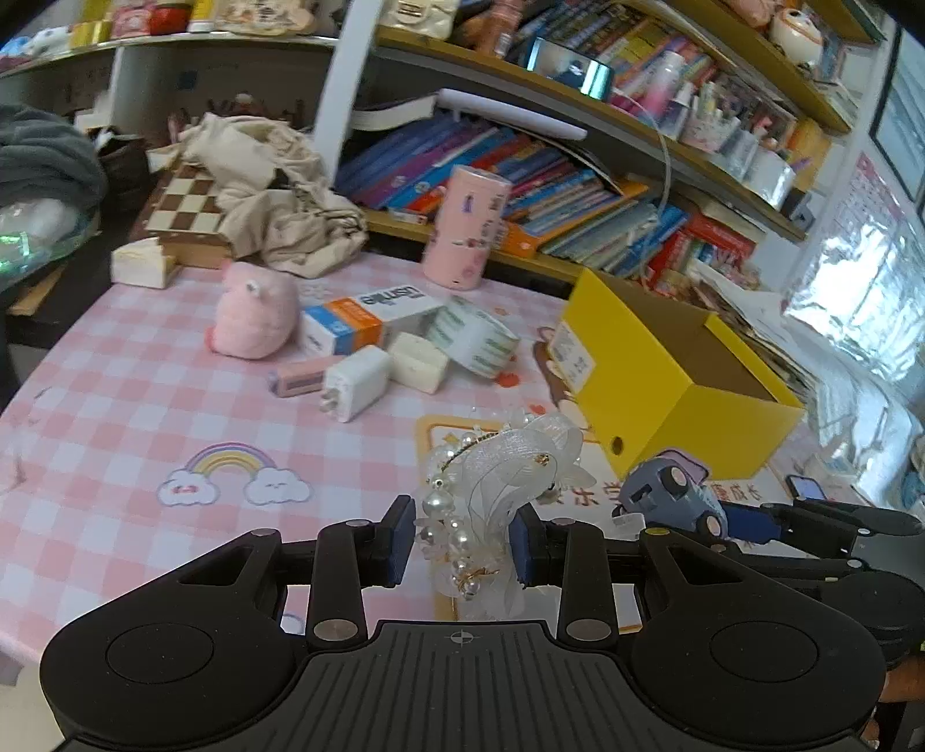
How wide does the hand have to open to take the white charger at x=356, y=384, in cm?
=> Roughly 6.8 cm.
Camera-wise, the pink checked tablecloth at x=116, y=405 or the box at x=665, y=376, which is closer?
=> It looks like the pink checked tablecloth is nearer.
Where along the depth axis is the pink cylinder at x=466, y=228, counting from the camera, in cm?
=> 53.3 cm or so.
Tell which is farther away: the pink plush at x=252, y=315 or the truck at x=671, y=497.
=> The pink plush is farther.
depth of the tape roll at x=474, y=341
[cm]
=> I'd say 38.7 cm.
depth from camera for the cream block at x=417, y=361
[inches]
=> Roughly 14.8 in.
